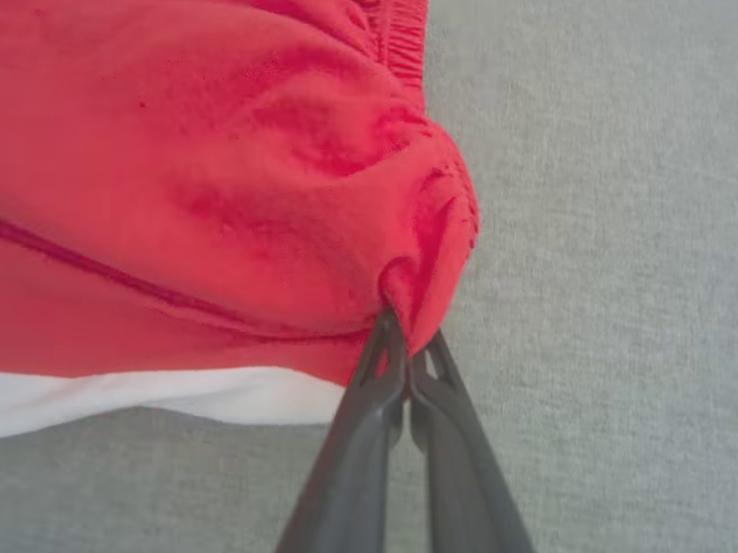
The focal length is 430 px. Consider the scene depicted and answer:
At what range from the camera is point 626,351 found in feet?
0.522

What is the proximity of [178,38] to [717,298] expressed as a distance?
229mm

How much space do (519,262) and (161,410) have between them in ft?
0.477

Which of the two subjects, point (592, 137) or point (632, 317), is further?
point (592, 137)

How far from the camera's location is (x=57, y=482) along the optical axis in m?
0.152

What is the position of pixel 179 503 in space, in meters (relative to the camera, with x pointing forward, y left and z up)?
(0.150, 0.065, -0.078)

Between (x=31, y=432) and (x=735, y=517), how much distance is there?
0.253m

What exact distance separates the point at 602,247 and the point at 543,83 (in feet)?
0.283

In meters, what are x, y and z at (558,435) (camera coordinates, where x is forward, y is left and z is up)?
(0.151, -0.068, -0.057)

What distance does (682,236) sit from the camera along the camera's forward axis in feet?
0.572

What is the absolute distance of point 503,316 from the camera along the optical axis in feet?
0.537

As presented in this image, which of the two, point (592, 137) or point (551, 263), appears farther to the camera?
point (592, 137)

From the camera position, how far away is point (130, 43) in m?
0.161

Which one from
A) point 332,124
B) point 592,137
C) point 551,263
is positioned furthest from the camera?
point 592,137

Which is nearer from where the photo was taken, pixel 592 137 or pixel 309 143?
pixel 309 143

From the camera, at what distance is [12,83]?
163 mm

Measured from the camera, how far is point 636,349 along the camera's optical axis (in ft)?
0.523

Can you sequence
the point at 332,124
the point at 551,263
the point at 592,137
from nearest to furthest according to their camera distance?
the point at 332,124
the point at 551,263
the point at 592,137

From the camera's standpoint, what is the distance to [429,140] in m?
0.140

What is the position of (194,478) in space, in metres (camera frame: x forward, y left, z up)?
(0.151, 0.060, -0.070)

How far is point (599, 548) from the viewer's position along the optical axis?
14.1 centimetres

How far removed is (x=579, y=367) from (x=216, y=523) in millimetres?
140

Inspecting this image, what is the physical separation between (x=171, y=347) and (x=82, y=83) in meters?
0.106
